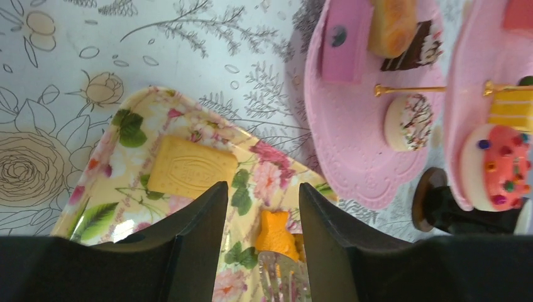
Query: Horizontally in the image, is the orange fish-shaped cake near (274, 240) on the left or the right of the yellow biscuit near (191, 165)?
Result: right
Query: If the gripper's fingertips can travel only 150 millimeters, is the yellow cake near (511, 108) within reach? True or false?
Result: false
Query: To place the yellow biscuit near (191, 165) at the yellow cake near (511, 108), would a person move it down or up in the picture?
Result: up
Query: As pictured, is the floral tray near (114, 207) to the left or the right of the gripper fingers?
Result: left
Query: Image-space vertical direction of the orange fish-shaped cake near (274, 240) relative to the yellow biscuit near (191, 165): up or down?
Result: down
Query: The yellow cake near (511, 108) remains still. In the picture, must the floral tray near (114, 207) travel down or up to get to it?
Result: up
